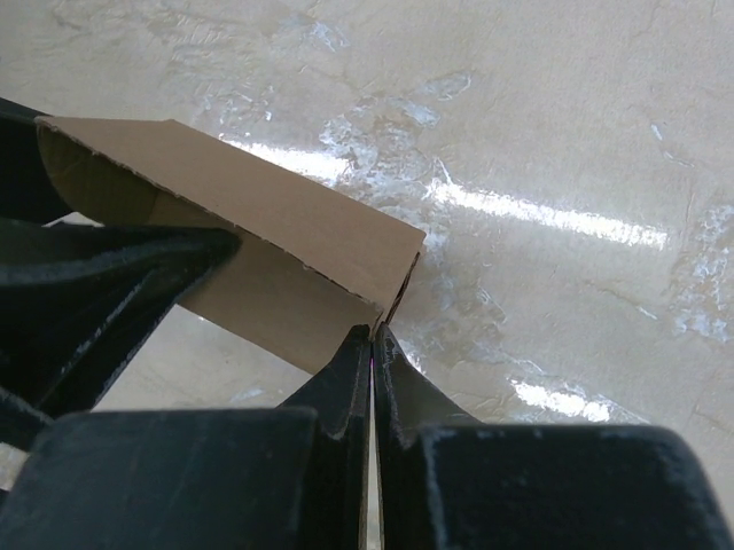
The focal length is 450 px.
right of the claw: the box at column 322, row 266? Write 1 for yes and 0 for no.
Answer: 0
